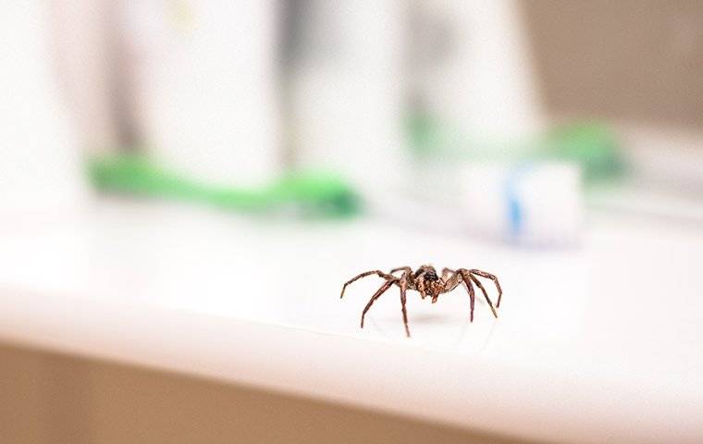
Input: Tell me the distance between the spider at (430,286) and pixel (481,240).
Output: 6.5 cm
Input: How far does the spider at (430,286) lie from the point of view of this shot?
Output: 27.1 cm
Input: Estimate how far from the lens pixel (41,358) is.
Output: 31.2 cm
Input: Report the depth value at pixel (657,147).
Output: 34.6 cm
